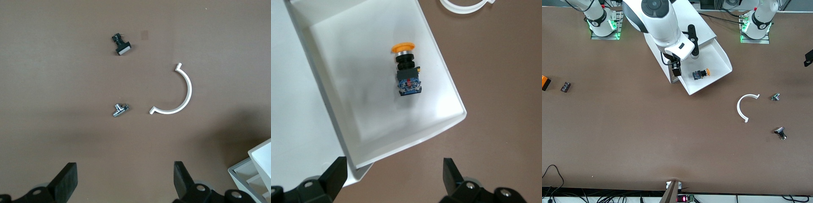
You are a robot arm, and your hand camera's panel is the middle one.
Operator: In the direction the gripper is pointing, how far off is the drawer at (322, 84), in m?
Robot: 0.076 m.
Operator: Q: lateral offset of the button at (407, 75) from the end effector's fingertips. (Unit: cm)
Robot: Right by 1.2 cm.
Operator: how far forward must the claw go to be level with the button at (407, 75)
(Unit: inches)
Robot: 3.9 in.
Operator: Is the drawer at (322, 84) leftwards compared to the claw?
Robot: Yep.
